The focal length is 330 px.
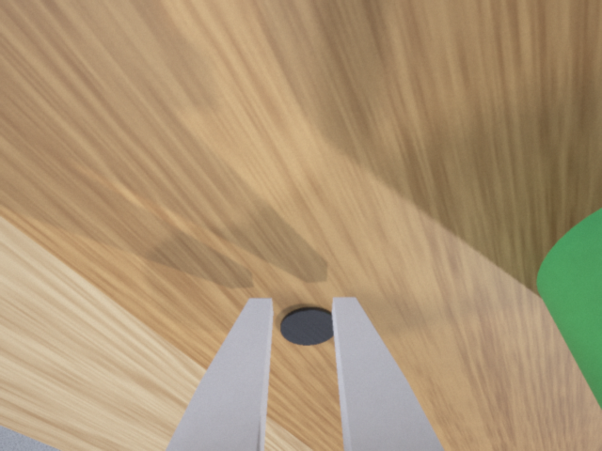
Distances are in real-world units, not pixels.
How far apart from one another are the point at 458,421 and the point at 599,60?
19.5 centimetres

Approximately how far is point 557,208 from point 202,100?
4.24 inches

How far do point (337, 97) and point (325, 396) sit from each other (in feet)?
0.483

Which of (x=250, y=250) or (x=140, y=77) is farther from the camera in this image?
(x=250, y=250)

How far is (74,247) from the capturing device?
102 mm

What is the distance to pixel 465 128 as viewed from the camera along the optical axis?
8.5 cm

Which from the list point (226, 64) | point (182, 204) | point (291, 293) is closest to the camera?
point (226, 64)

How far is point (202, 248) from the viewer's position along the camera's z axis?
4.12 inches

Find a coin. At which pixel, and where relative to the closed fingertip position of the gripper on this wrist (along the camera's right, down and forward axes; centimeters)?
[308, 326], offset (0.2, 1.2, 1.5)

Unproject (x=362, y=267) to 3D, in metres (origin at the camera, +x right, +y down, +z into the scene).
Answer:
(0.021, 0.014, 0.113)

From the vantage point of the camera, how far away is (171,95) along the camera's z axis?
3.00 inches

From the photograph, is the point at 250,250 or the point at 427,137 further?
the point at 250,250

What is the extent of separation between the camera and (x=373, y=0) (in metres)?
0.067

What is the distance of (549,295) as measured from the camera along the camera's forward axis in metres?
0.113

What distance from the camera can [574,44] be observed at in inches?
2.92

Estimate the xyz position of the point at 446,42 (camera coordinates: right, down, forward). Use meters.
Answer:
(0.032, -0.040, 0.073)

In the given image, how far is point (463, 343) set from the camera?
14.5cm
